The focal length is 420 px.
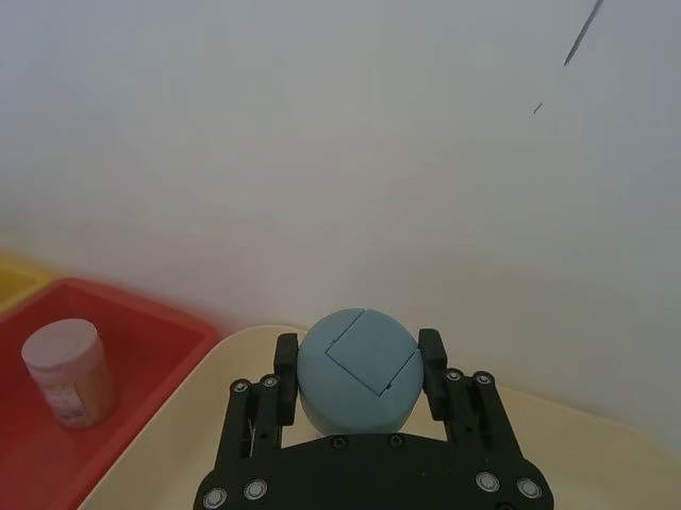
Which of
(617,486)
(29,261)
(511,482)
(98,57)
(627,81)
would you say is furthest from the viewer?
(29,261)

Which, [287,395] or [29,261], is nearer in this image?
[287,395]

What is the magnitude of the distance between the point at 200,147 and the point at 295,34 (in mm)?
110

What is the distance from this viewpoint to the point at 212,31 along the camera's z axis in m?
0.259

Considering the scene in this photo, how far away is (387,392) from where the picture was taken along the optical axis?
150 millimetres

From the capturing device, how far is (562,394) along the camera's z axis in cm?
32.6

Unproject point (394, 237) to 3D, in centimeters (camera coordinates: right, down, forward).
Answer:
(3.7, -1.3, 30.0)

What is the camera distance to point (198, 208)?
33.8 cm

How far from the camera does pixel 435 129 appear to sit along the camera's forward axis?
9.89 inches

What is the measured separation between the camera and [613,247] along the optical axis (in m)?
0.255

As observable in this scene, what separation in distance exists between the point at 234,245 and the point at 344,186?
115 mm

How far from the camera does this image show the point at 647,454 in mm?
296

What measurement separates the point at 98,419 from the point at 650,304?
16.53 inches

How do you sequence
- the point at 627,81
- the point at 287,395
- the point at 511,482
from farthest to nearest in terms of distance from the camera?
the point at 627,81, the point at 287,395, the point at 511,482

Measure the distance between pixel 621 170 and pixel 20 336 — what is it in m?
0.468

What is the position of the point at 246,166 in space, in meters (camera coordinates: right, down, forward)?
(-0.070, -0.065, 0.304)

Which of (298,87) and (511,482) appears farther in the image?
(298,87)

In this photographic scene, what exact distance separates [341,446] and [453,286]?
0.693ft

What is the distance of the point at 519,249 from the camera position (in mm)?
275

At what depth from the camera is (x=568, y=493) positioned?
1.069ft

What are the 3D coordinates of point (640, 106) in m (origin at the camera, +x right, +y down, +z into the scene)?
(0.153, -0.076, 0.213)

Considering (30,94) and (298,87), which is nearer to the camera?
(298,87)

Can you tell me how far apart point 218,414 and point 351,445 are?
272mm
